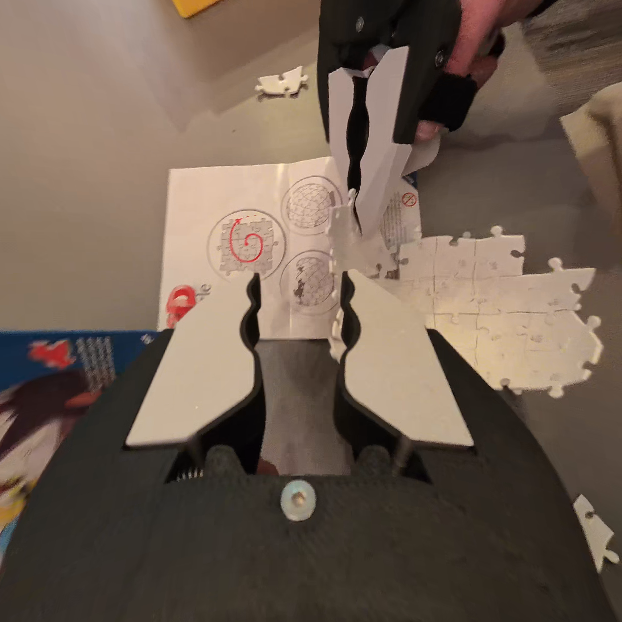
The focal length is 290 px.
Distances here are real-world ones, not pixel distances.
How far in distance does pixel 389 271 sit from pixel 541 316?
90 millimetres

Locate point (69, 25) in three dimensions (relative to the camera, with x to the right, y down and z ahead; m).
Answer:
(-0.241, -0.285, 0.270)

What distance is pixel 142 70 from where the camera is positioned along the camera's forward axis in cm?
26.0

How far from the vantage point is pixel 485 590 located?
4.3cm

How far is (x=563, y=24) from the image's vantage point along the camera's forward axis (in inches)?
42.17

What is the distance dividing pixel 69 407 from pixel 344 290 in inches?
5.34

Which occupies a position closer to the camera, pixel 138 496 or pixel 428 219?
pixel 138 496

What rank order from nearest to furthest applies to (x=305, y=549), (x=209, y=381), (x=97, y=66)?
(x=305, y=549), (x=209, y=381), (x=97, y=66)

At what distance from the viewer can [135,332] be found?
0.571 feet

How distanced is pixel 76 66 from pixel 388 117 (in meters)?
0.320

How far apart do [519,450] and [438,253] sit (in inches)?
6.22

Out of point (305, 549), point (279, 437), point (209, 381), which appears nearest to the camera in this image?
point (305, 549)

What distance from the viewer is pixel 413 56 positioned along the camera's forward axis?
0.132 meters

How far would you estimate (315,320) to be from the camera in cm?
22.5

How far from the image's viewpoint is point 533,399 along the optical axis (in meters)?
0.212

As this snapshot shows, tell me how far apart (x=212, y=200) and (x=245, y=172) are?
0.037 metres

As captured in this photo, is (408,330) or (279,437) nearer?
(408,330)

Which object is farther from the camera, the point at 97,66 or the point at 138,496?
the point at 97,66

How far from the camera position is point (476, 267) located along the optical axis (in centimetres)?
18.8

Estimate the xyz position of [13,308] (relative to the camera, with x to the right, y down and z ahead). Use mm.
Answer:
(-247, -3, 234)

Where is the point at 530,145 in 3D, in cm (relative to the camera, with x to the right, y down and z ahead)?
(17.8, -13.5, 23.7)

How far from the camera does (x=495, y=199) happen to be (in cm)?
23.2

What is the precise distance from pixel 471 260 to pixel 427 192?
7.8 centimetres
